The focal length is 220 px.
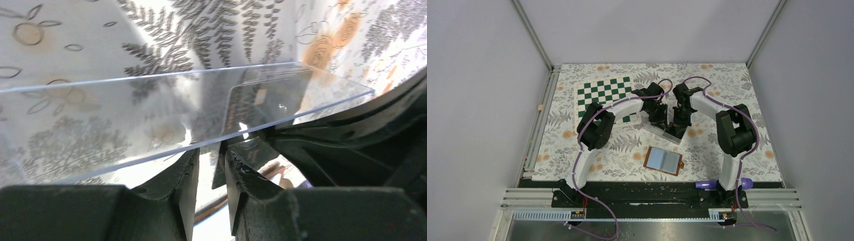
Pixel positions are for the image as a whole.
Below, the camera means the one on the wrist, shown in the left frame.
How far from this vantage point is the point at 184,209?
7.7 centimetres

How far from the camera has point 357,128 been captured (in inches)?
3.86

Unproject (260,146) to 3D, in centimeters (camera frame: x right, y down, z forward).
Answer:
(4.5, 2.4, 21.6)

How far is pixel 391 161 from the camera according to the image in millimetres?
89

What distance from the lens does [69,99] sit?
0.10 metres

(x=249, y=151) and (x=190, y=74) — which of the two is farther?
(x=249, y=151)

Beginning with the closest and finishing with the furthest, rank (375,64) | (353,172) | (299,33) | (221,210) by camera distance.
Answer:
1. (353,172)
2. (299,33)
3. (221,210)
4. (375,64)

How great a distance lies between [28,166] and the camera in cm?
10.6

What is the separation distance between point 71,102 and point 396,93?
14.9cm

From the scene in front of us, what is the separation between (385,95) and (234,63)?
0.280ft

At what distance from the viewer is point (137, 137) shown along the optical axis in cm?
13.3

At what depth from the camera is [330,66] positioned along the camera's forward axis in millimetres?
215

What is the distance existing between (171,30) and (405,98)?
0.345 feet

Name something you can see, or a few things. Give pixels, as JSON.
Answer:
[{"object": "clear wall", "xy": [126, 110]}]

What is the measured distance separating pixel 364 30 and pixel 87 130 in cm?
26.0

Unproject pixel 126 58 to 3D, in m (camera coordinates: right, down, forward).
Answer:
(-0.043, -0.032, 0.105)

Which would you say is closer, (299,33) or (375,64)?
(299,33)

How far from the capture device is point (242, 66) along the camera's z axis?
0.493 feet
